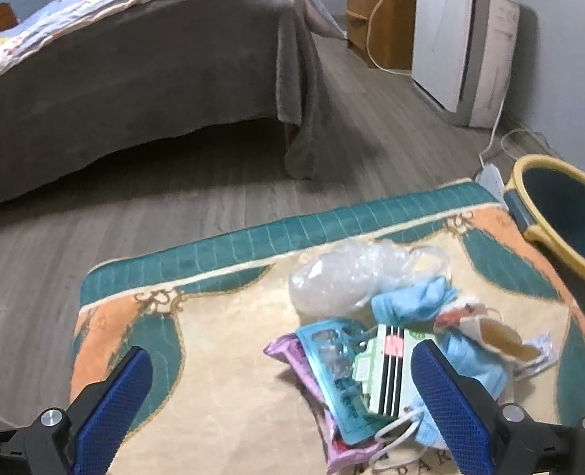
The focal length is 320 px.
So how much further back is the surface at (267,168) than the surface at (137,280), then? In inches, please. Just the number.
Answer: 21.0
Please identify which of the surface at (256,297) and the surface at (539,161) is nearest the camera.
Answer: surface at (256,297)
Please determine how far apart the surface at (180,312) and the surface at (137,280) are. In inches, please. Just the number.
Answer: 2.4
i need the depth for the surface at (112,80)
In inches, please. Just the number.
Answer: 24.2
